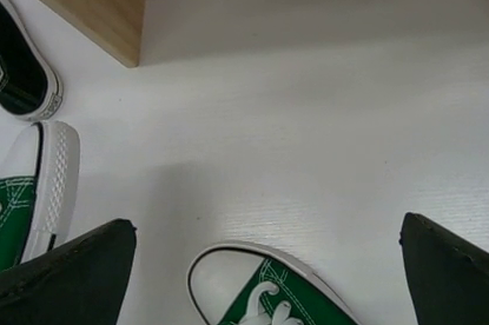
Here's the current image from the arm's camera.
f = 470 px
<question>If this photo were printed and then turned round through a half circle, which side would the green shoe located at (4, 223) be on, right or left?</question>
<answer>right</answer>
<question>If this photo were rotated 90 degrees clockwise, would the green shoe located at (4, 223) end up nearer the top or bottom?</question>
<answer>top</answer>
